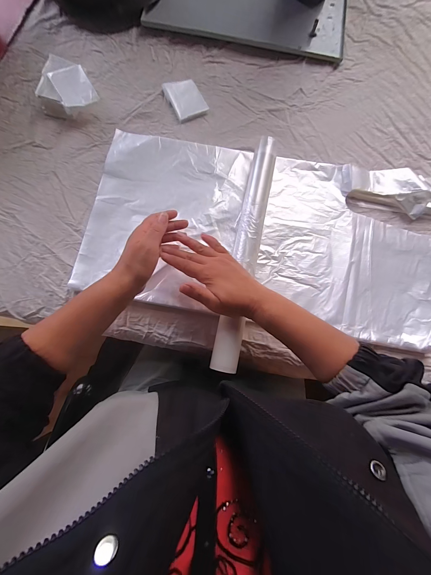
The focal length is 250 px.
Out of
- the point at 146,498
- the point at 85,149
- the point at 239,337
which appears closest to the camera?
the point at 146,498

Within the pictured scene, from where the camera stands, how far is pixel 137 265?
29.9cm

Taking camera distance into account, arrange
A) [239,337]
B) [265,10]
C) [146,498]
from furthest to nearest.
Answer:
[265,10] > [239,337] > [146,498]

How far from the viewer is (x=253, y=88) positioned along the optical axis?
1.681 ft

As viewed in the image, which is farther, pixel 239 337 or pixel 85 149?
pixel 85 149

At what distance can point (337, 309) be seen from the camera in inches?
15.71

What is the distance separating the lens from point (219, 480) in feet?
0.695

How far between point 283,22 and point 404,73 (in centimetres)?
28.7

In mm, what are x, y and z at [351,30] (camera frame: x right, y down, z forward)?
(307, -578, 554)

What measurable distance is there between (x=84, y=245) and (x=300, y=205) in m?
0.381

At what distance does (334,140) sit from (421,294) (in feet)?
1.076

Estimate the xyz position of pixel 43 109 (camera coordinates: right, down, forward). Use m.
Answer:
(-0.330, -0.342, 0.473)

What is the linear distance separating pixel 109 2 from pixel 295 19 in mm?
403

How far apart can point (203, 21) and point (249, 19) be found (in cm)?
10.3

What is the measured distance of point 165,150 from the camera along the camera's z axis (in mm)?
453

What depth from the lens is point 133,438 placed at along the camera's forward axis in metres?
0.219

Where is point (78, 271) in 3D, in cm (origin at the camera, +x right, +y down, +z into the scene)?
(-22.4, -2.7, 40.2)

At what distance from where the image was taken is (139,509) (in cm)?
12.8

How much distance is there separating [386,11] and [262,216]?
25.05 inches

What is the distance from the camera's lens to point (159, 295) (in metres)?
0.394

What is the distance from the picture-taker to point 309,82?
514mm

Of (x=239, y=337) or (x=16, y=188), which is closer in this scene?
(x=239, y=337)
